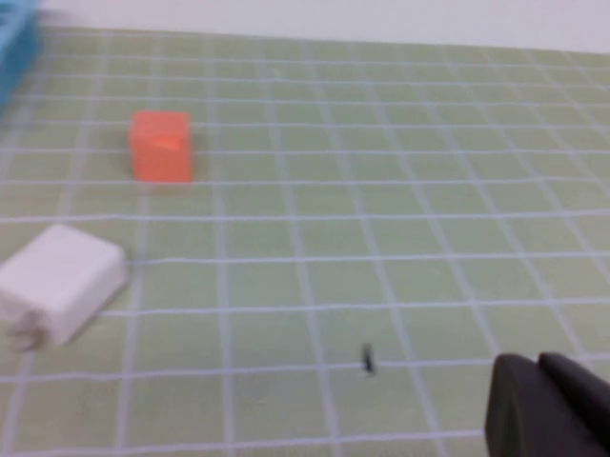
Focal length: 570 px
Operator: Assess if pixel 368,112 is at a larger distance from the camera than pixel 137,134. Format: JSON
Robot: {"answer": true}
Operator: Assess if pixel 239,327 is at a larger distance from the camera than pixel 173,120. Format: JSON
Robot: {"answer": false}
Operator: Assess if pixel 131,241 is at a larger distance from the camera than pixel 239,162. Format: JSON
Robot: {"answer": false}
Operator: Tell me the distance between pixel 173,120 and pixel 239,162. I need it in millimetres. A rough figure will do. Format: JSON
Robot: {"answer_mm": 61}
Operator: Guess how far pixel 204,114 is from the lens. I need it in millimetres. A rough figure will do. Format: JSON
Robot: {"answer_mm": 481}
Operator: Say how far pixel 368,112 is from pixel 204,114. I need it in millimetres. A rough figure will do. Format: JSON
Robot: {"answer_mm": 144}
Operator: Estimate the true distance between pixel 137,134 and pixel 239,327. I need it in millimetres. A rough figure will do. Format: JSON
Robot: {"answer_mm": 154}
